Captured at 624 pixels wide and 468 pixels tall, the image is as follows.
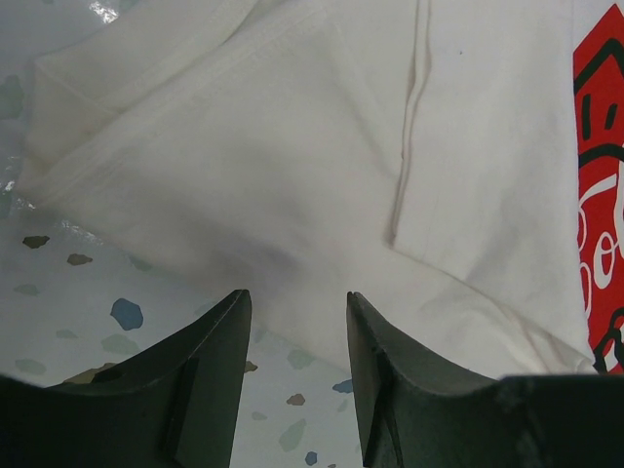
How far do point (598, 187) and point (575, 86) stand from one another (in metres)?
0.06

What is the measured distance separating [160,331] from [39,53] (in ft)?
0.39

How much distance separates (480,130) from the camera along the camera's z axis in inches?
7.63

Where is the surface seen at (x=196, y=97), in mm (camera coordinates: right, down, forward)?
(-49, -56, 152)

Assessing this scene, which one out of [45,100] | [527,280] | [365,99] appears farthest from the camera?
[527,280]

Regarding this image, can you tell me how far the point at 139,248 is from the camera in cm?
16.1

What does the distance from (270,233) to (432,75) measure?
107 mm

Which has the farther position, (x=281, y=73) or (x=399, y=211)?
(x=399, y=211)

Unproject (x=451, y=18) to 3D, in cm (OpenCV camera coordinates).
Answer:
(6.2, -10.2, 17.5)

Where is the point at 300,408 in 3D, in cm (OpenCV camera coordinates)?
(-1.0, 9.3, 20.5)

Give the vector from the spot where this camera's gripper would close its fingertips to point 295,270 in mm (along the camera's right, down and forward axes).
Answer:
(-3, -8, 36)

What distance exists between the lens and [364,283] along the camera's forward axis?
0.645ft

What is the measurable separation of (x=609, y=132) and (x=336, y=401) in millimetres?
221

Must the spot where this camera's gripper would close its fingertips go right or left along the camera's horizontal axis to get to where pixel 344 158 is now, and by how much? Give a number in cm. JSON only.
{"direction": "right", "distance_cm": 2.0}

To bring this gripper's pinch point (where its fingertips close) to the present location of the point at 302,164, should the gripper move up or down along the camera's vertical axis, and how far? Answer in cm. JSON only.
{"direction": "up", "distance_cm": 5.7}

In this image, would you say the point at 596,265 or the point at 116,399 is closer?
the point at 116,399

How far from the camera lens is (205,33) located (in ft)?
0.48

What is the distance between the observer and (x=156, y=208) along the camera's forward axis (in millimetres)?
159

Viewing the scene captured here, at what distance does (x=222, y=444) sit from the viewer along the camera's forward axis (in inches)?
4.03

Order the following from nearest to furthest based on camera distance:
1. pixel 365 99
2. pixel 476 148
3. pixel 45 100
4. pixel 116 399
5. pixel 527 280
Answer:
1. pixel 116 399
2. pixel 45 100
3. pixel 365 99
4. pixel 476 148
5. pixel 527 280

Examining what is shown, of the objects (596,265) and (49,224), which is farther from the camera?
(596,265)

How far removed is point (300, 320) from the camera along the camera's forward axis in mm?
192

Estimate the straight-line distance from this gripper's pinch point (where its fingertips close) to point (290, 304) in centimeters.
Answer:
4.1

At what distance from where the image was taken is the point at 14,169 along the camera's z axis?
0.462 feet

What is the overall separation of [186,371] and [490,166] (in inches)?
7.25

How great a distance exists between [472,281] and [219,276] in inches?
5.53

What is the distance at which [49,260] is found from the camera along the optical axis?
0.15 metres
